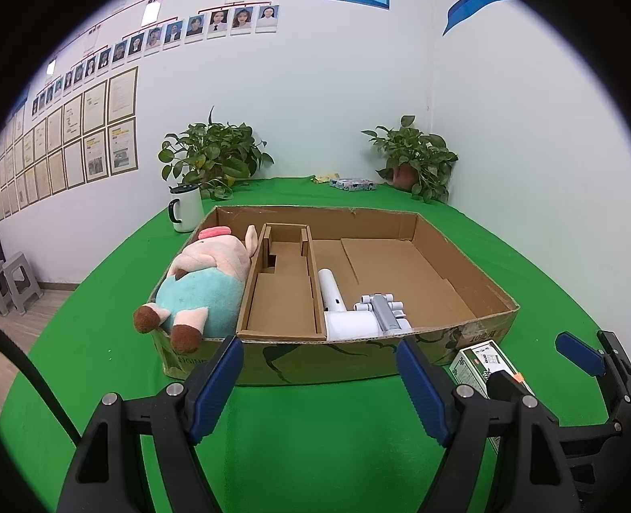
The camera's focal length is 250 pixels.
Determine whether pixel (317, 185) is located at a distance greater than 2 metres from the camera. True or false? false
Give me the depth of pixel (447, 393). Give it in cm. 6.7 centimetres
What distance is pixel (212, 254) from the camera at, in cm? 24.6 centimetres
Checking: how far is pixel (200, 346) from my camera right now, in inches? 7.4 inches
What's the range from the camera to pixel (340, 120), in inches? 44.0 inches
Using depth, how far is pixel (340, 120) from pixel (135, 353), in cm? 124.8 centimetres
